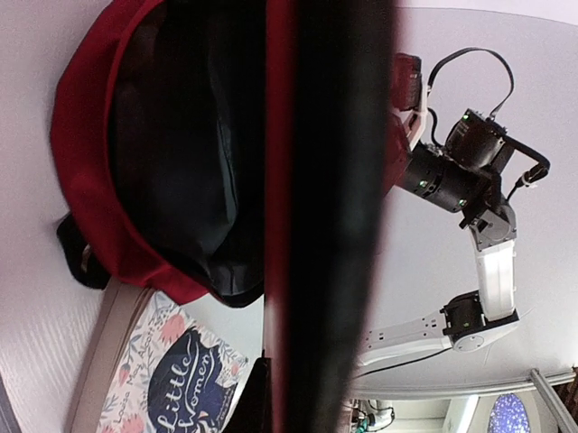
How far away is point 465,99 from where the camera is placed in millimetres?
613

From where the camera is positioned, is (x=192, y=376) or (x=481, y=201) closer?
(x=192, y=376)

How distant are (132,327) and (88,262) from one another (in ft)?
0.170

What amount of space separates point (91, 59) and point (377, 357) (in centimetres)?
61.7

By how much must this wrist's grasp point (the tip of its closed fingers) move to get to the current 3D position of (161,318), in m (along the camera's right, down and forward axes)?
(-0.088, 0.028, 0.111)

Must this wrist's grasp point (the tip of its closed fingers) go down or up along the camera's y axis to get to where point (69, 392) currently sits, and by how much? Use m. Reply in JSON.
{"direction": "down", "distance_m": 0.067}

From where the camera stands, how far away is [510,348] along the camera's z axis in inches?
25.21

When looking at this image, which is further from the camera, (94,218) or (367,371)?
(367,371)

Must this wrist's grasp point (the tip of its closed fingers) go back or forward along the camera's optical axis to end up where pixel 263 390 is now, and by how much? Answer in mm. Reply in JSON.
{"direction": "back", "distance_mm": 23}

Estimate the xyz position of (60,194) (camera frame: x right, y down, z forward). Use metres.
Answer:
(-0.137, -0.010, 0.157)

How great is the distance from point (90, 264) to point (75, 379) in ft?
0.263

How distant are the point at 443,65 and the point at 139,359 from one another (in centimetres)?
79.8

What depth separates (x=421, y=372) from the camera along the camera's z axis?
0.729 metres

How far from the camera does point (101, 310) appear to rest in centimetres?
18.5

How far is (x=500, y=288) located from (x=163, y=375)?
17.83 inches

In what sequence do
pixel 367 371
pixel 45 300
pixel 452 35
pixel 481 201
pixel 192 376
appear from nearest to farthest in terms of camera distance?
pixel 45 300 → pixel 192 376 → pixel 481 201 → pixel 452 35 → pixel 367 371

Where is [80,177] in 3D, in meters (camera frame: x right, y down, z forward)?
(-0.123, -0.021, 0.161)

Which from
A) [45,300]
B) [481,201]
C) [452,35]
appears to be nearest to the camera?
[45,300]

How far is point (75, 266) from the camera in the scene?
165mm

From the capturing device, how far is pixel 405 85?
10.17 inches

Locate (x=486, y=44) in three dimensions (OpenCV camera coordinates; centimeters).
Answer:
(51.2, -41.5, 57.2)

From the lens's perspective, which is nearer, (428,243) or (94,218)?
(94,218)

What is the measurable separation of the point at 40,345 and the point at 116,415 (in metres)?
0.071

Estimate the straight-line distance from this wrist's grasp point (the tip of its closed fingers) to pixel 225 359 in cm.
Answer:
23.5

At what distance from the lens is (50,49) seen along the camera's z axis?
137 millimetres

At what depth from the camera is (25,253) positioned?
0.429ft

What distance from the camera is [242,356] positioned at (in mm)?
330
